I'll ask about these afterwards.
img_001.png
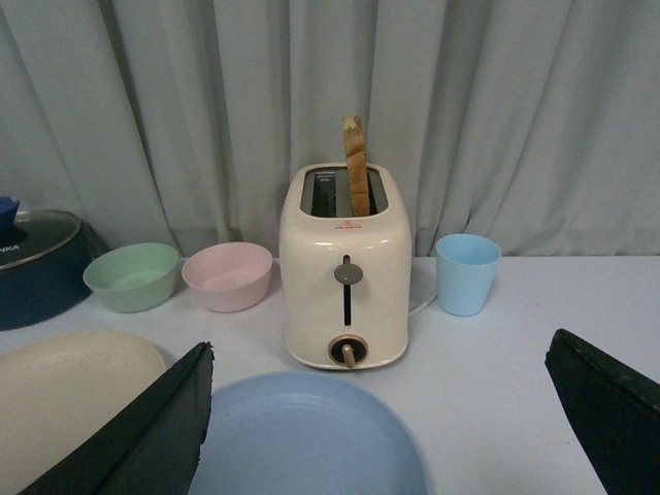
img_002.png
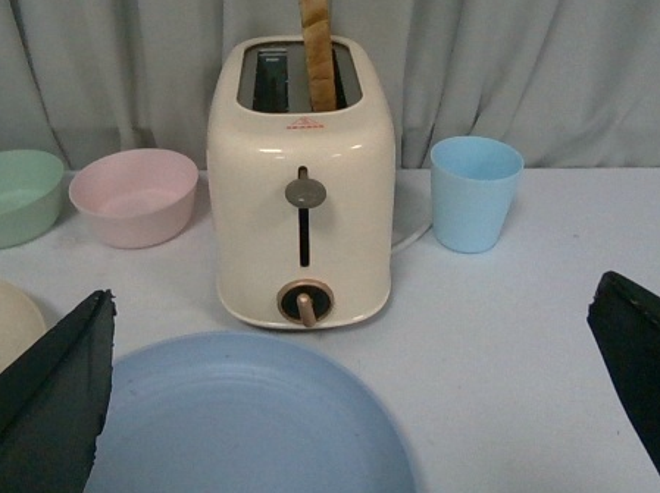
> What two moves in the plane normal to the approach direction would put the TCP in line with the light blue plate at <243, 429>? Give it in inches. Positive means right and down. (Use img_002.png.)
-1.3, 9.9
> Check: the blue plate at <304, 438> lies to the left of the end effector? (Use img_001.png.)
yes
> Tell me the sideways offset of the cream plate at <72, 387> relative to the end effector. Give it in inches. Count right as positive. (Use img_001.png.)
-10.7
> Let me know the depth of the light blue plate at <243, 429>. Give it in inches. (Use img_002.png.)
14.1
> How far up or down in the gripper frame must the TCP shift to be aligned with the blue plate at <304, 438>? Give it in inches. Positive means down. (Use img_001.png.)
9.9
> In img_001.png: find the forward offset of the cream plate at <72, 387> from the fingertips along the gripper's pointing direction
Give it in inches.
8.4
